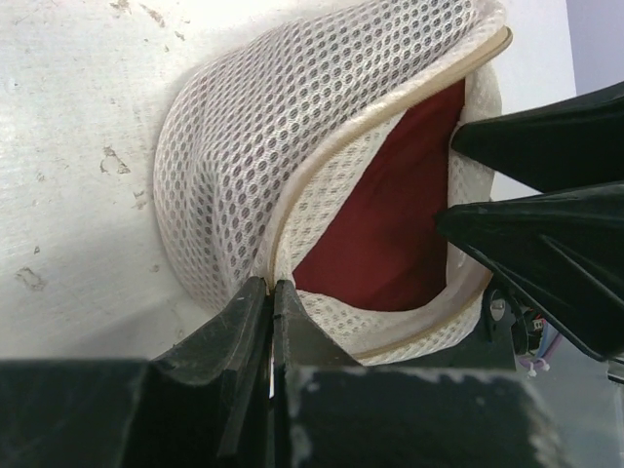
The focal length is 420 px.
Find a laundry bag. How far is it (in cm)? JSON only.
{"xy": [310, 171], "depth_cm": 13.9}
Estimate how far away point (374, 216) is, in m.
0.215
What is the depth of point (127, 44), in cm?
19.3
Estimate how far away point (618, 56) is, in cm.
55.9
